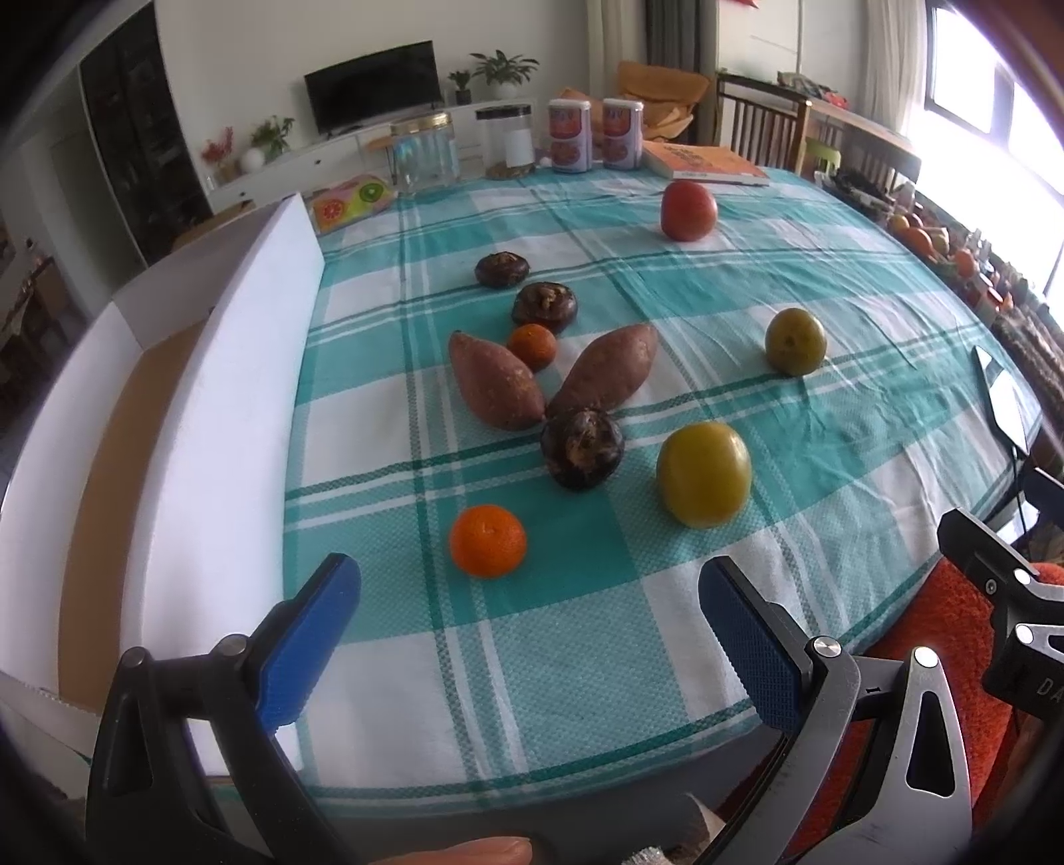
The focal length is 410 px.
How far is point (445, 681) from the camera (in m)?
0.160
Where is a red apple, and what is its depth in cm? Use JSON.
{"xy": [689, 208], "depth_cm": 33.6}
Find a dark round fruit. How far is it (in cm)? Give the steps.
Pixel: (582, 442)
Endpoints: (546, 465), (619, 429)
Size in pixels = √((619 − 546)² + (465 − 429)²) = 81 px
Real size ≈ 4.1 cm
Depth = focal length × real size ÷ size in pixels = 410 × 4.1 ÷ 81 = 20.8 cm
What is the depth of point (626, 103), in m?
0.451
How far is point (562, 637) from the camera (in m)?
0.170
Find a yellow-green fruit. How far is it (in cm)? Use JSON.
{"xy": [703, 464], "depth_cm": 17.0}
